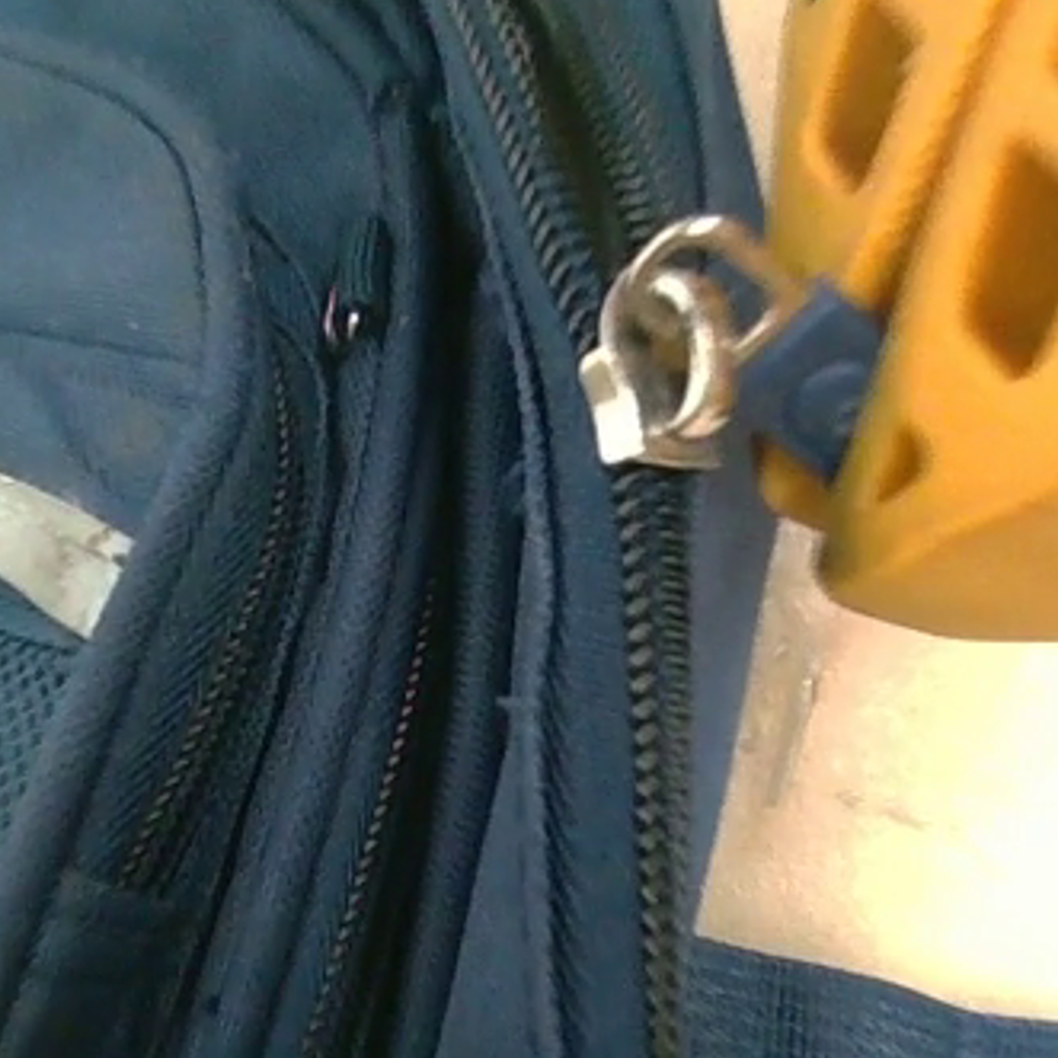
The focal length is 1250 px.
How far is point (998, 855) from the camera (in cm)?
17.4
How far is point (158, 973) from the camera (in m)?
0.110
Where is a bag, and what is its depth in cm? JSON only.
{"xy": [161, 247], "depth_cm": 12.1}
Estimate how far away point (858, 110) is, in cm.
8.1
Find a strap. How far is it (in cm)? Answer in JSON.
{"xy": [771, 1027], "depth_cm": 16.2}
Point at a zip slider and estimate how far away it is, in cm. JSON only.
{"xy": [672, 381], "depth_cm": 8.0}
